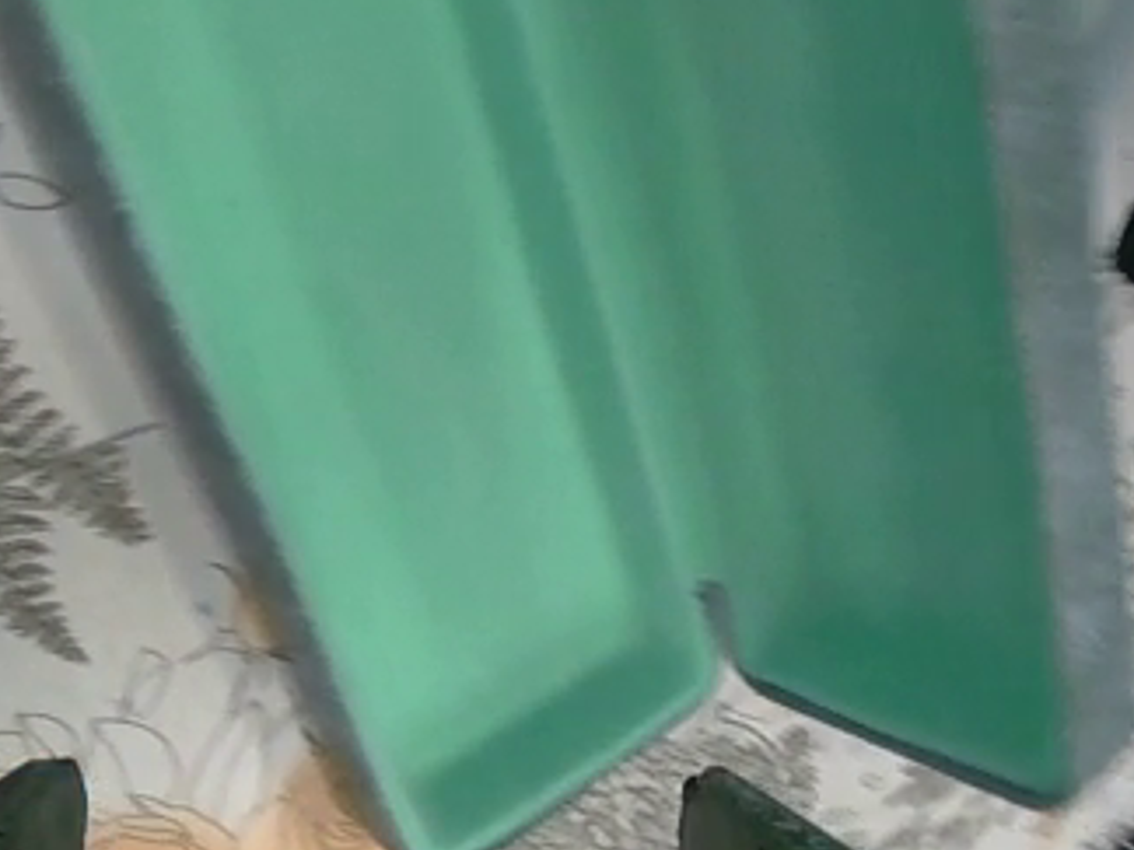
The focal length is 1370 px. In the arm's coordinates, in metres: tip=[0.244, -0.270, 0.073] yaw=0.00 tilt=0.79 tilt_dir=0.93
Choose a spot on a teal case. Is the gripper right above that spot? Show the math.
Teal case: at (540, 134)
Where the gripper would land: (165, 659)
Gap right in the picture ≈ 0.057 m
Gap up in the picture ≈ 0.076 m
Picture right, in the arm's axes = (cos(yaw), sin(yaw)) = (cos(0.00), sin(0.00)) = (1.000, 0.000)
Picture up, in the arm's axes = (-sin(yaw), cos(yaw)) = (0.000, 1.000)
Move = gap right × picture right + gap up × picture up = 0.057 × (1.000, 0.000) + 0.076 × (0.000, 1.000) = (0.057, 0.076) m
New position = tip + move = (0.244, -0.270) + (0.057, 0.076) = (0.301, -0.194) m
Length of the move = √(0.057² + 0.076²) = 0.095 m
Lined up (within 0.02 m)? 0.095 ≥ 0.02, so no
